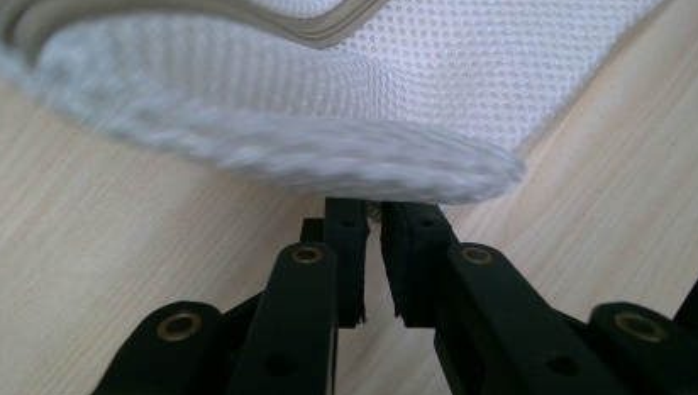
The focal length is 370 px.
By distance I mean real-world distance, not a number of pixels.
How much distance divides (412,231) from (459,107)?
75 mm

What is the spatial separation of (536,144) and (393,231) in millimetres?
82

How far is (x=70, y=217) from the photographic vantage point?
0.401ft

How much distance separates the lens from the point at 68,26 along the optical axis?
0.337ft

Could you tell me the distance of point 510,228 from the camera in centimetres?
13.5

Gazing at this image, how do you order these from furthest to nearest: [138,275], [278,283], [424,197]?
[138,275]
[424,197]
[278,283]

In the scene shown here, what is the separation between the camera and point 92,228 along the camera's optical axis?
0.123 meters

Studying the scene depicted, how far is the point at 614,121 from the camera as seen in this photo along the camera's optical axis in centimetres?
14.3

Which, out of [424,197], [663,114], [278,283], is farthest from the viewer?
[663,114]

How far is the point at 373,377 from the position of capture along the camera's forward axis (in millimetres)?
126

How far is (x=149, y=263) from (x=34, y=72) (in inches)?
2.81

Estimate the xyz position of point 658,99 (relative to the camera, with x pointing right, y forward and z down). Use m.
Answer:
(0.123, 0.146, -0.039)

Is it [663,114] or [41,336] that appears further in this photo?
[663,114]

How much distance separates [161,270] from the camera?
0.404ft

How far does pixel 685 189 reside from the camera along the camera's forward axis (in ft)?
0.468

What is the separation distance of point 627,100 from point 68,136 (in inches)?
8.19

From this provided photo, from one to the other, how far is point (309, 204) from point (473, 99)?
72 mm

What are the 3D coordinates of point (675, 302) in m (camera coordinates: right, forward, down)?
(0.122, 0.137, 0.039)

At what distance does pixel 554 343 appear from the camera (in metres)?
0.052

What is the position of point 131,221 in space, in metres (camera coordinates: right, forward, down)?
(-0.074, 0.124, 0.008)

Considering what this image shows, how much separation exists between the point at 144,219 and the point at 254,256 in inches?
1.56

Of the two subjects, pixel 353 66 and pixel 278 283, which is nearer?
pixel 278 283
